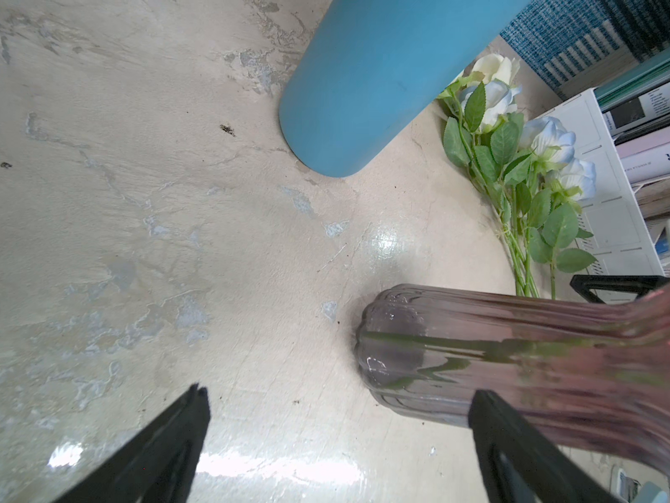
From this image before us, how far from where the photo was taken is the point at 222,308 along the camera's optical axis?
0.685 feet

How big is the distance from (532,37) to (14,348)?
2.568 ft

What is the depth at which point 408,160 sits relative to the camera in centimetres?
32.2

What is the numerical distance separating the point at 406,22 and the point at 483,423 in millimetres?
164

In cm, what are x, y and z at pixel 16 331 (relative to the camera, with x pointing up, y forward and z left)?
(-4.1, 16.0, 17.5)

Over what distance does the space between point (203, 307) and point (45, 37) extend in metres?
0.197

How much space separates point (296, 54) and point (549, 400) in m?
0.319

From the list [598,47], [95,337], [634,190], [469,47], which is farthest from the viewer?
[598,47]

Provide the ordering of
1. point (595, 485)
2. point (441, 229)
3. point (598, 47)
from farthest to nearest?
point (598, 47) → point (441, 229) → point (595, 485)

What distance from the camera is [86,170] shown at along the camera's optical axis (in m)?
0.186

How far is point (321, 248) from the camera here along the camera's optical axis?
0.829ft

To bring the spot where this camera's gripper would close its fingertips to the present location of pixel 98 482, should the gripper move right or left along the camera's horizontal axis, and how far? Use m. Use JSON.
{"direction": "left", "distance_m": 0.053}

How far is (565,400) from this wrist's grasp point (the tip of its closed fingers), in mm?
107

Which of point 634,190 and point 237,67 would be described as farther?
point 634,190

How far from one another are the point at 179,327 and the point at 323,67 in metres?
0.189

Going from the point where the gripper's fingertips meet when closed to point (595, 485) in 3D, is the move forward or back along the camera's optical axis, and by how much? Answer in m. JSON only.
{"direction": "back", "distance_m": 0.039}

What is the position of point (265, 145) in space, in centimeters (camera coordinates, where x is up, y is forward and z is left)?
(8.7, 24.5, 6.0)

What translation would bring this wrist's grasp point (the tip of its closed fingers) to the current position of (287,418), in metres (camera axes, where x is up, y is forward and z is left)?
(-0.070, 0.120, 0.039)

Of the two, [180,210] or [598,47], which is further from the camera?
[598,47]

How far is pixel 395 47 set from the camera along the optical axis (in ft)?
0.479

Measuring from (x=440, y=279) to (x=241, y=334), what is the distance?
0.215 meters

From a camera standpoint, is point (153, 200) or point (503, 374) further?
point (153, 200)

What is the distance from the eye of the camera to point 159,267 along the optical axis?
0.642ft

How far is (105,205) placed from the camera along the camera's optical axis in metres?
0.187

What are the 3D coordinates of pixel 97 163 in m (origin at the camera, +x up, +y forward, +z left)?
(0.054, 0.189, 0.157)

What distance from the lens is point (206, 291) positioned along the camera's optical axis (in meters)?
0.206

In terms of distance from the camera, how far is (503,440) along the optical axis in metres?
0.077
